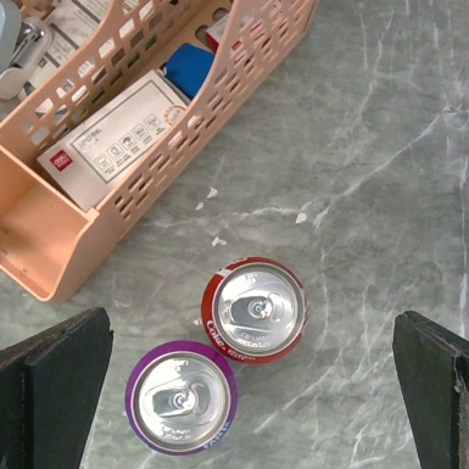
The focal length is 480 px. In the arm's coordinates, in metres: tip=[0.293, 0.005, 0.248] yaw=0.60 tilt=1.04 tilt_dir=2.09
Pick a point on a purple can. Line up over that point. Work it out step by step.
Purple can: pixel (180, 391)
Going straight down, the gripper lands at: (234, 323)
Error right in the picture: about -0.030 m
Error up in the picture: about -0.038 m
Picture right, in the arm's axes = (cos(yaw), sin(yaw)) = (cos(0.60), sin(0.60)) = (0.825, 0.565)
Picture up, in the arm's axes = (-sin(yaw), cos(yaw)) = (-0.565, 0.825)
Move = error right * picture right + error up * picture up = -0.030 * (0.825, 0.565) + (-0.038) * (-0.565, 0.825) = (-0.003, -0.048) m
New position = tip + move = (0.293, 0.005) + (-0.003, -0.048) = (0.290, -0.043) m
Distance to move = sqrt((-0.003)^2 + (-0.048)^2) = 0.048 m
Lined up before moving (within 0.02 m)? 0.048 >= 0.02, so no
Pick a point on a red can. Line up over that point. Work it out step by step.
Red can: pixel (253, 305)
Going straight down, the gripper lands at: (234, 323)
Error right in the picture: about 0.011 m
Error up in the picture: about 0.011 m
Picture right, in the arm's axes = (cos(yaw), sin(yaw)) = (cos(0.60), sin(0.60)) = (0.825, 0.565)
Picture up, in the arm's axes = (-sin(yaw), cos(yaw)) = (-0.565, 0.825)
Move = error right * picture right + error up * picture up = 0.011 * (0.825, 0.565) + 0.011 * (-0.565, 0.825) = (0.003, 0.015) m
New position = tip + move = (0.293, 0.005) + (0.003, 0.015) = (0.296, 0.020) m
Distance to move = sqrt(0.003^2 + 0.015^2) = 0.015 m
Lined up before moving (within 0.02 m)? 0.015 < 0.02, so yes
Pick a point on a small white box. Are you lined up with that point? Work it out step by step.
Small white box: pixel (88, 162)
Going straight down, the gripper lands at: (234, 323)
Error right in the picture: about -0.105 m
Error up in the picture: about 0.116 m
Picture right, in the arm's axes = (cos(yaw), sin(yaw)) = (cos(0.60), sin(0.60)) = (0.825, 0.565)
Picture up, in the arm's axes = (-sin(yaw), cos(yaw)) = (-0.565, 0.825)
Move = error right * picture right + error up * picture up = -0.105 * (0.825, 0.565) + 0.116 * (-0.565, 0.825) = (-0.152, 0.036) m
New position = tip + move = (0.293, 0.005) + (-0.152, 0.036) = (0.141, 0.041) m
Distance to move = sqrt((-0.152)^2 + 0.036^2) = 0.156 m
Lined up (within 0.02 m)? 0.156 >= 0.02, so no
